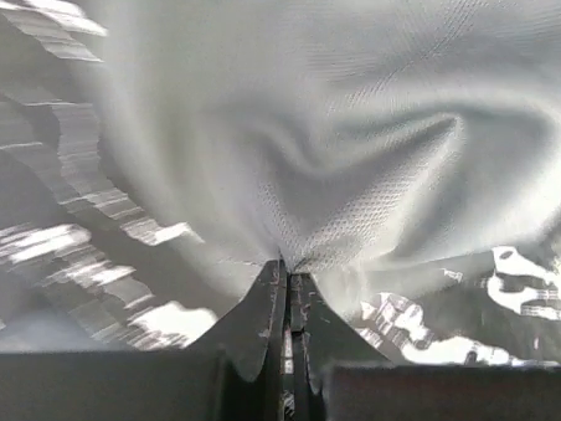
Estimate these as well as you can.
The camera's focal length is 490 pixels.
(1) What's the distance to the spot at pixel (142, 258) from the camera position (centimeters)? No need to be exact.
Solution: ~24 centimeters
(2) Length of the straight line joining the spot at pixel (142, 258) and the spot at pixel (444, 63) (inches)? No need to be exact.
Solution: ~6 inches
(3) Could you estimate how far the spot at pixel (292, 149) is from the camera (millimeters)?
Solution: ~194 millimeters
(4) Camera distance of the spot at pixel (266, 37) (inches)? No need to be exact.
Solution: ~7 inches
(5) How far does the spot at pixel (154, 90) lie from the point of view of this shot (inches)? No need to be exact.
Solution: ~8 inches
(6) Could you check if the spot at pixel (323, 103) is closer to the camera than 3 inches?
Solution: Nope
